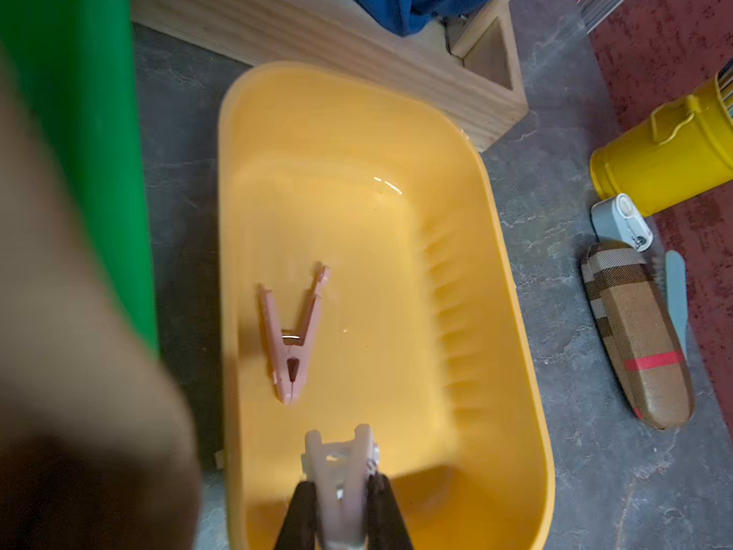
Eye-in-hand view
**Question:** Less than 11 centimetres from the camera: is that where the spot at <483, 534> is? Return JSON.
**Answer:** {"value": false}

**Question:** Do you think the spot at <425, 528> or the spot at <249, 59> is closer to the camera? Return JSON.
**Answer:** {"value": "spot at <425, 528>"}

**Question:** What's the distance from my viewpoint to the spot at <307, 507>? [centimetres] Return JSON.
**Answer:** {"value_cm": 7.9}

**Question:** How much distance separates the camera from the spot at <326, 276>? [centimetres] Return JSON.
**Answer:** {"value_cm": 22.5}

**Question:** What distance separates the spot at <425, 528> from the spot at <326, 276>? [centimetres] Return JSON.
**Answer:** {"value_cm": 14.3}

